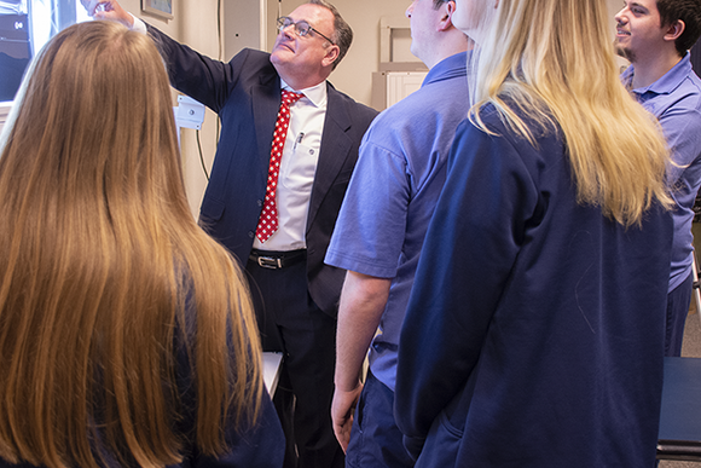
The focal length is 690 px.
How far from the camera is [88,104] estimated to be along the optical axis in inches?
29.4

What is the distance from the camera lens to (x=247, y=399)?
83cm

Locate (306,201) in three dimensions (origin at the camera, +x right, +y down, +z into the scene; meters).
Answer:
(-0.13, -0.10, 2.04)

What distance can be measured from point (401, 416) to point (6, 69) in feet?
3.87

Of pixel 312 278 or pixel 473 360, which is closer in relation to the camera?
pixel 473 360

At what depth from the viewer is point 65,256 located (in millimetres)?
702

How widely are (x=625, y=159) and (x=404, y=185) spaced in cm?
48

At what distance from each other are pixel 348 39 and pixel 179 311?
1707 mm

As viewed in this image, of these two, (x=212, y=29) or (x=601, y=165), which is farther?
(x=212, y=29)

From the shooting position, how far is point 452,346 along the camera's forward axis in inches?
36.1

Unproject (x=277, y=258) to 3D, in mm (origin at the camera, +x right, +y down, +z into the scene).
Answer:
(-213, 69, 2001)

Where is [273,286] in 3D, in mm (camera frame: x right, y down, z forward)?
(-225, 151, 2021)

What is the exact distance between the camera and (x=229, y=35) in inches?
136

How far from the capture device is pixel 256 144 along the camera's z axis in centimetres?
202

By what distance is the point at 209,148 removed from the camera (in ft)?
13.6

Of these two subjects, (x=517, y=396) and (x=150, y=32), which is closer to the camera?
(x=517, y=396)

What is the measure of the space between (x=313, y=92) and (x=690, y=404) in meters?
1.30

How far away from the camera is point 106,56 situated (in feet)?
2.49

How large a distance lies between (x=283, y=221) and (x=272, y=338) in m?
0.34

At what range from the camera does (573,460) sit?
926 mm

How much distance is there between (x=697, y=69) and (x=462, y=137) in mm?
4328

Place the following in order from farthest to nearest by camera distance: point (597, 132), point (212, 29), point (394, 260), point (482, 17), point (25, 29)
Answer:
point (212, 29), point (25, 29), point (394, 260), point (482, 17), point (597, 132)

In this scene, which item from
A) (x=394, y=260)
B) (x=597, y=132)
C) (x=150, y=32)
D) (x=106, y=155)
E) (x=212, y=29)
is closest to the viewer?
(x=106, y=155)
